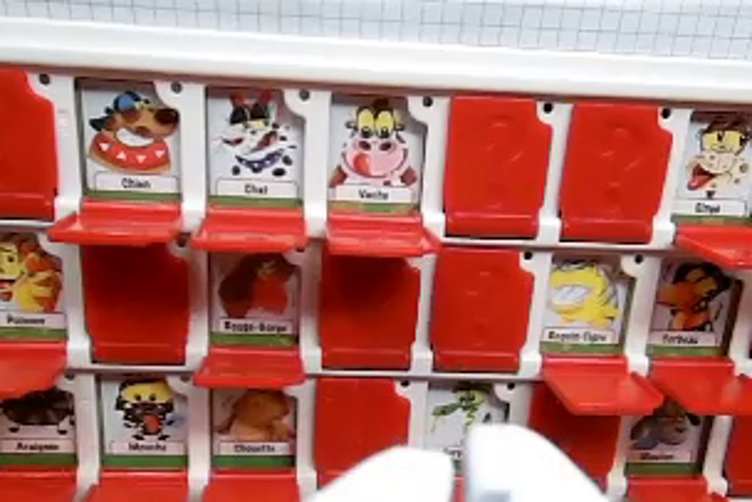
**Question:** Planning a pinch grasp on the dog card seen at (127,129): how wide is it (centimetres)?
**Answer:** 2.4 cm.

